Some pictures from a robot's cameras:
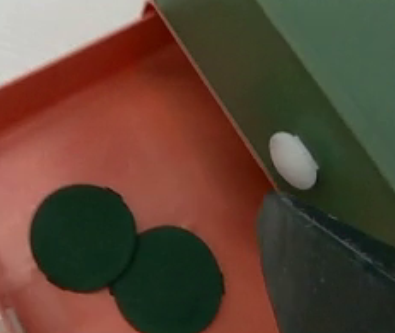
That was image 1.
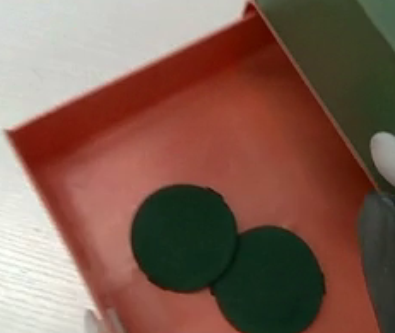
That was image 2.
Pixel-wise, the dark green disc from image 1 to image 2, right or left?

right

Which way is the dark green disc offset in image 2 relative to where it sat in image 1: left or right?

right

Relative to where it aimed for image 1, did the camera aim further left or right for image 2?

left

